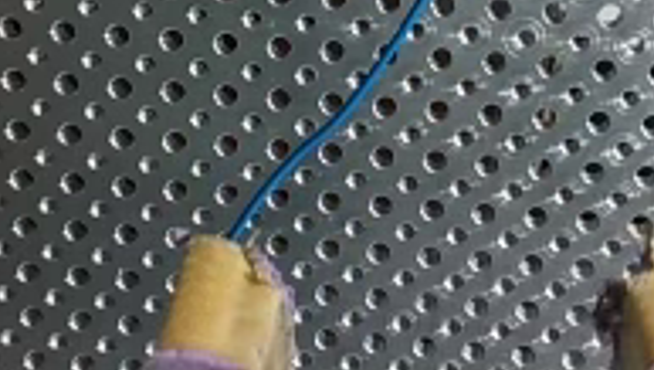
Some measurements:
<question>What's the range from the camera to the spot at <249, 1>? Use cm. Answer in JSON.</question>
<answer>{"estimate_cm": 37.3}</answer>
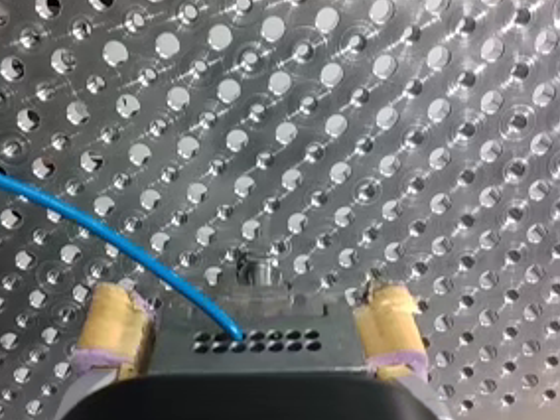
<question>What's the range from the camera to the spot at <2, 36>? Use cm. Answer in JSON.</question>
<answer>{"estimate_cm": 21.5}</answer>
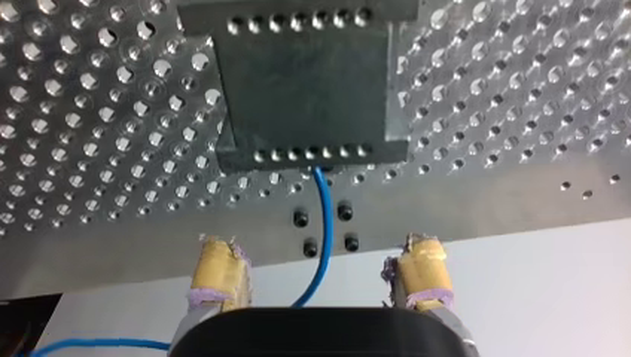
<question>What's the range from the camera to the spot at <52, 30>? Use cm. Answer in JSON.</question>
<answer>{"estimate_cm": 21.5}</answer>
